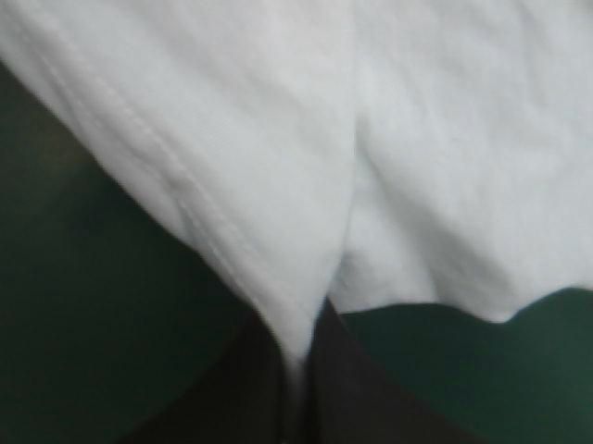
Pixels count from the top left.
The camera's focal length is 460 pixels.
- Out of the spot at (214, 209) and the spot at (180, 425), which one is the farther away?
- The spot at (214, 209) sits farther back.
- Find the distance between the spot at (95, 111) and the camera. Roughly is fine.
- 0.09 metres from the camera.
- ok so the spot at (37, 302) and the spot at (135, 101), which one is further away from the camera in this shot
- I think the spot at (37, 302).
- Is the camera more than 0.3 metres away from the spot at (93, 258)? (Y/N)
- N.
- How far is the spot at (273, 290) from where the picture was taken? Roughly is fine.
- The depth is 0.10 metres.
